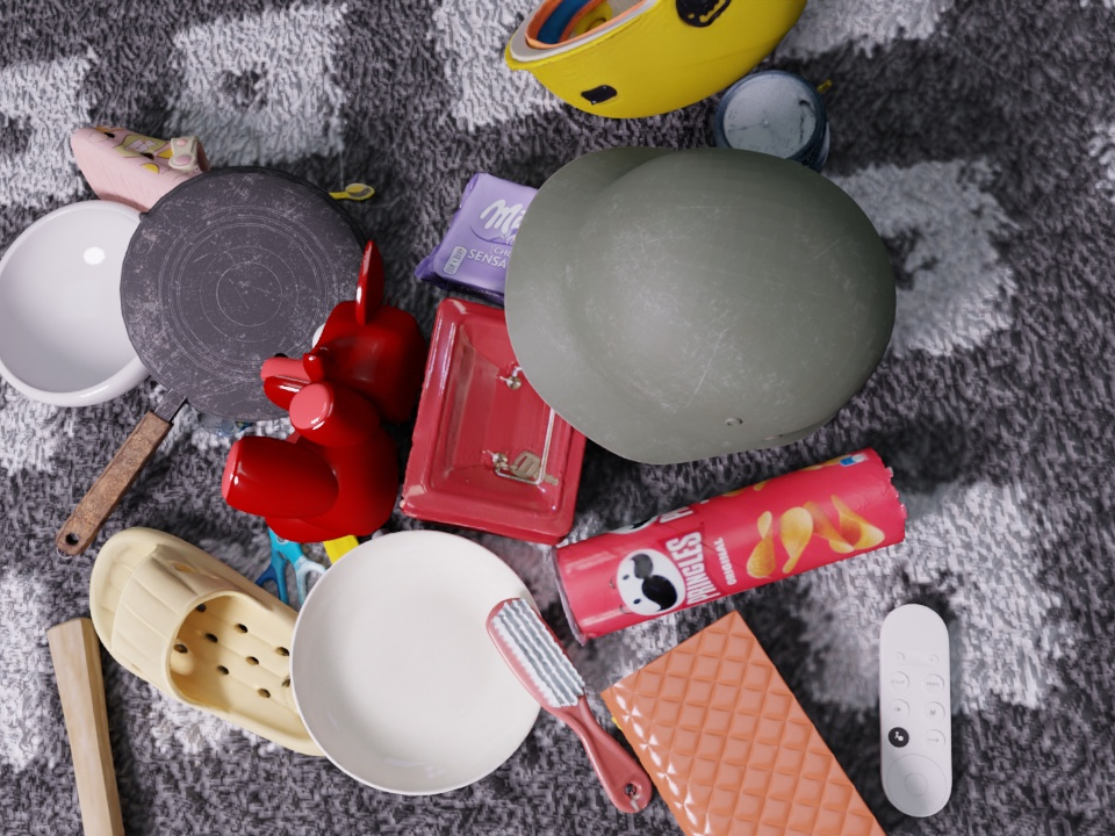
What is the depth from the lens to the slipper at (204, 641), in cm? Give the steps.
Edges: (90, 612), (321, 752)
Physical span across the line of sight ≈ 20.1 cm
Span in pixels = √((321 − 90)² + (752 − 612)²) = 270 px
Focal length ≈ 1070 px
Distance = focal length × physical span / span in pixels = 1070 × 20.1 / 270 = 79.7 cm
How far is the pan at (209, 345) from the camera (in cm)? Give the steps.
Edges: (172, 189), (83, 550)
Physical span across the line of sight ≈ 29.0 cm
Span in pixels = √((172 − 83)² + (550 − 189)²) = 372 px
Distance = focal length × physical span / span in pixels = 1070 × 29.0 / 372 = 83.4 cm
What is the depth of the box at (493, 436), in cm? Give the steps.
Edges: (501, 309), (459, 525)
Physical span across the line of sight ≈ 16.2 cm
Span in pixels = √((501 − 459)² + (525 − 309)²) = 220 px
Distance = focal length × physical span / span in pixels = 1070 × 16.2 / 220 = 78.8 cm
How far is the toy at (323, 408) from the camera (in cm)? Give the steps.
Edges: (378, 249), (271, 530)
Physical span across the line of sight ≈ 21.7 cm
Span in pixels = √((378 − 271)² + (530 − 249)²) = 301 px
Distance = focal length × physical span / span in pixels = 1070 × 21.7 / 301 = 77.1 cm
